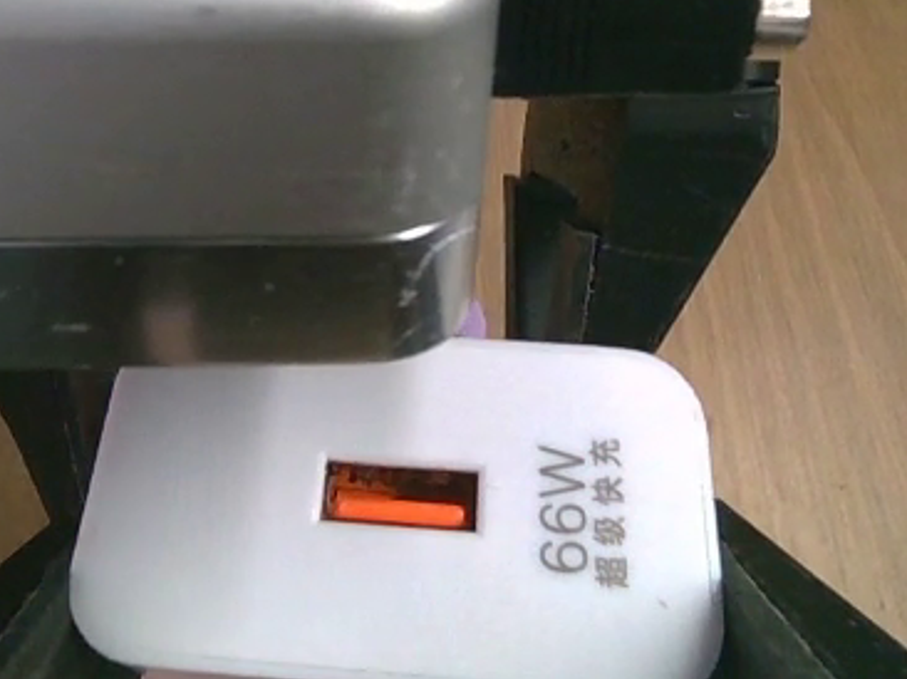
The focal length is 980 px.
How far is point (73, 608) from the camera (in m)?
0.075
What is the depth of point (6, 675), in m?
0.063
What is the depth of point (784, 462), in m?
0.226
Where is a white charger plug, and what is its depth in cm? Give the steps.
Pixel: (449, 543)
Opposite edges: (78, 541), (714, 541)
Span in the image = 714 − 78 = 636 px
Actual span ≈ 5.1 cm
Depth = focal length × actual span / span in the image = 980 × 5.1 / 636 = 7.9 cm
